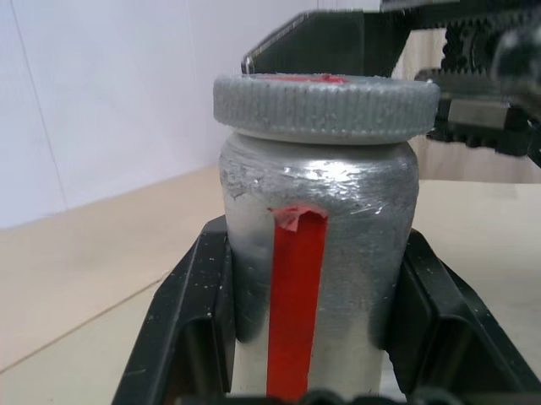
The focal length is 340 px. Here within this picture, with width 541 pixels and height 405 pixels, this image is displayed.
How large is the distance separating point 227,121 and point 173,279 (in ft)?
0.11

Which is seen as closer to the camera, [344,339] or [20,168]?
[344,339]

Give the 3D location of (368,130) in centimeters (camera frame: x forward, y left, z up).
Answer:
(5.6, -1.6, 1.2)

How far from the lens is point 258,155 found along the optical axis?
0.06m

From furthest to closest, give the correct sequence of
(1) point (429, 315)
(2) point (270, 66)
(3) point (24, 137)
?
(3) point (24, 137), (2) point (270, 66), (1) point (429, 315)

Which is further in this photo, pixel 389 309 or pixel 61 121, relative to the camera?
pixel 61 121

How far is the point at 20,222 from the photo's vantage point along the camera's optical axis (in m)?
0.52

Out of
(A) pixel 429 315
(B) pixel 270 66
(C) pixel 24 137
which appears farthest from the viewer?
(C) pixel 24 137

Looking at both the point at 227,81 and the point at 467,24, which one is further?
the point at 467,24

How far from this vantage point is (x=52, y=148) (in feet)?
1.77

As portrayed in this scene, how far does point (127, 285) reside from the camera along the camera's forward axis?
0.31 metres

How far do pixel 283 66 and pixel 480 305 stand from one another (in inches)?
2.71

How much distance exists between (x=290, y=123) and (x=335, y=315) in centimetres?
3.9

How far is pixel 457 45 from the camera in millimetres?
94

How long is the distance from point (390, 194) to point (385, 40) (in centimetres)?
6.8

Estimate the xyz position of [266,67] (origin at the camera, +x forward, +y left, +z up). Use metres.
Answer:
(0.084, 0.001, 0.035)

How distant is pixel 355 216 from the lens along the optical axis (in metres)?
0.06

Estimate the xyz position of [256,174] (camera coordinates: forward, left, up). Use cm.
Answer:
(6.2, 0.3, 0.5)

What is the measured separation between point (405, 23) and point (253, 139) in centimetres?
7.4

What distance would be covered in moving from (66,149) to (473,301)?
0.64 m

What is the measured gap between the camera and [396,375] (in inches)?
2.84

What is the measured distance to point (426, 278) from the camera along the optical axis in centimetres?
6.5

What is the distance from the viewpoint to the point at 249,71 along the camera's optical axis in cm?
8.2
